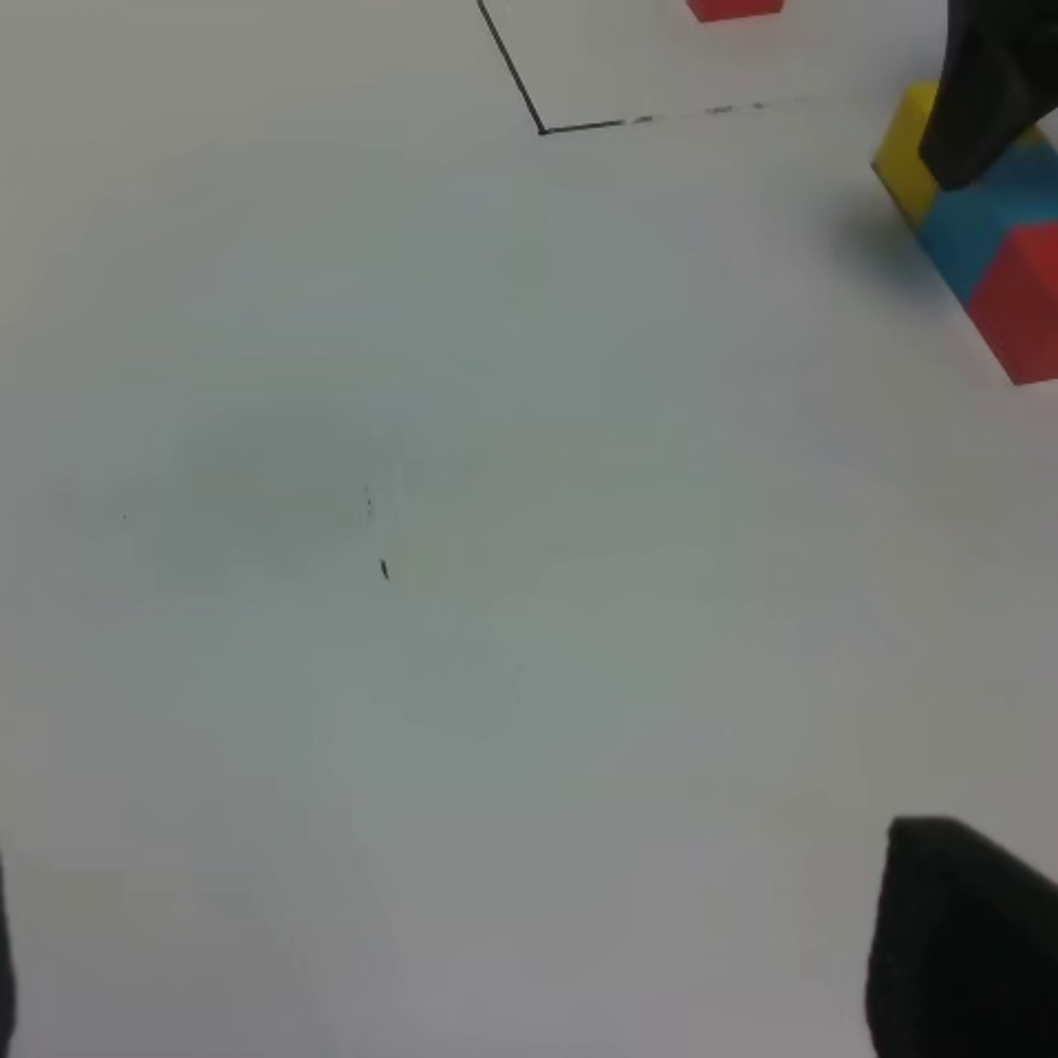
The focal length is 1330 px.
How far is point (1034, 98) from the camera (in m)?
0.417
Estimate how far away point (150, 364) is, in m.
0.451
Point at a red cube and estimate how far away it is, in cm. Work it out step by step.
Position in the image: (1039, 307)
Opposite edges: (1039, 225), (1039, 380)
Size in pixels = 380 - 225 = 155 px
True size ≈ 5.2 cm
Distance from the camera = focal length · true size / size in pixels = 1330 · 5.2 / 155 = 44.6 cm
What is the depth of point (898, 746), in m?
0.385
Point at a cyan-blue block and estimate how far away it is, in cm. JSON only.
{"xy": [1030, 188], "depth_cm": 46.7}
